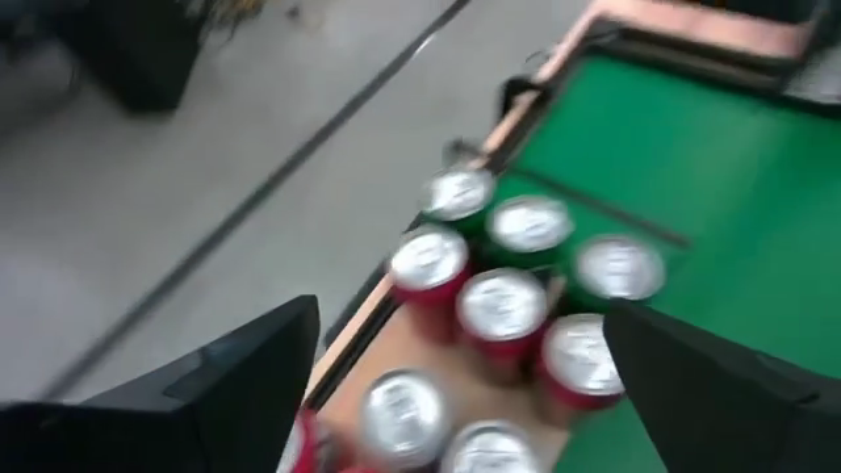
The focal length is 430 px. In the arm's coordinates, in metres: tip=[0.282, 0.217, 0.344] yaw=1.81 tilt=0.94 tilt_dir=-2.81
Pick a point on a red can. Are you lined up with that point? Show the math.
Red can: at (580, 386)
Spot straight below the gripper: (480, 434)
Gap right in the image ≈ 0.064 m
Gap up in the image ≈ 0.025 m
Image right, in the arm's axes = (cos(yaw), sin(yaw)) = (cos(1.81), sin(1.81)) = (-0.237, 0.972)
Image up, in the arm's axes = (-sin(yaw), cos(yaw)) = (-0.972, -0.237)
Move = gap right × image right + gap up × image up = 0.064 × (-0.237, 0.972) + 0.025 × (-0.972, -0.237) = (-0.039, 0.056) m
Target = tip + move = (0.282, 0.217) + (-0.039, 0.056) = (0.243, 0.273) m
Distance to move = √((-0.039)² + 0.056²) = 0.068 m
Lined up (within 0.02 m)? 0.068 ≥ 0.02, so no
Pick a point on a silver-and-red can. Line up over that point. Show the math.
Silver-and-red can: at (503, 304)
Spot straight below the gripper: (480, 434)
Gap right in the image ≈ 0.023 m
Gap up in the image ≈ 0.082 m
Image right, in the arm's axes = (cos(yaw), sin(yaw)) = (cos(1.81), sin(1.81)) = (-0.237, 0.972)
Image up, in the arm's axes = (-sin(yaw), cos(yaw)) = (-0.972, -0.237)
Move = gap right × image right + gap up × image up = 0.023 × (-0.237, 0.972) + 0.082 × (-0.972, -0.237) = (-0.085, 0.003) m
Target = tip + move = (0.282, 0.217) + (-0.085, 0.003) = (0.197, 0.220) m
Distance to move = √((-0.085)² + 0.003²) = 0.085 m
Lined up before moving (within 0.02 m)? 0.085 ≥ 0.02, so no
